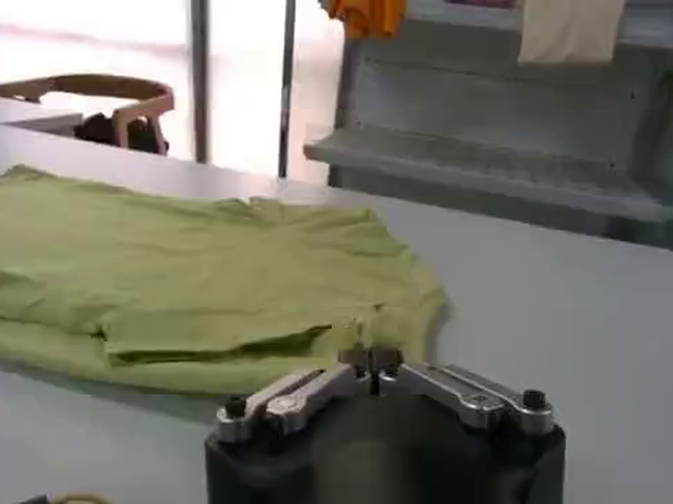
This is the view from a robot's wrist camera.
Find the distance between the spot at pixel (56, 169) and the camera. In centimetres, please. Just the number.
60.7
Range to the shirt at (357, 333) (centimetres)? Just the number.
29.9
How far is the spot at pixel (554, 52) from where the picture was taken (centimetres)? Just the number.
95.2
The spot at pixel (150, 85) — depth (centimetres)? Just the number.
187.8
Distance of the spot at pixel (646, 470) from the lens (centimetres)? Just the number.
23.0
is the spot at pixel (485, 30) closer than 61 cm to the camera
No
